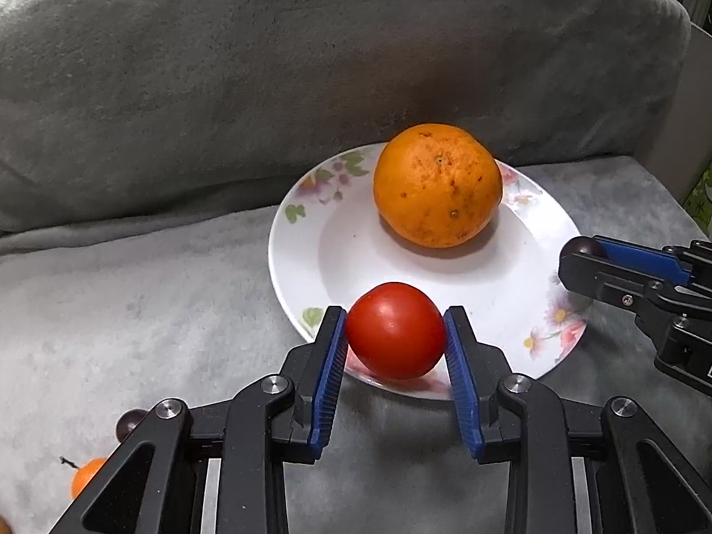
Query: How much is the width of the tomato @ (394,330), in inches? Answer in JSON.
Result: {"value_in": 1.2}
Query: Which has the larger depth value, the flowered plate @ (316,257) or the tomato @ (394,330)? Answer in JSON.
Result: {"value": "flowered plate"}
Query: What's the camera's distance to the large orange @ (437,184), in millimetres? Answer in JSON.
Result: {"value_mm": 183}
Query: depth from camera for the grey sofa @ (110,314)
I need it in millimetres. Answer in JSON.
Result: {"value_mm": 157}
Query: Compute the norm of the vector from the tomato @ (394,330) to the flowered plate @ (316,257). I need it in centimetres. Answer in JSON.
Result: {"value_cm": 9.3}
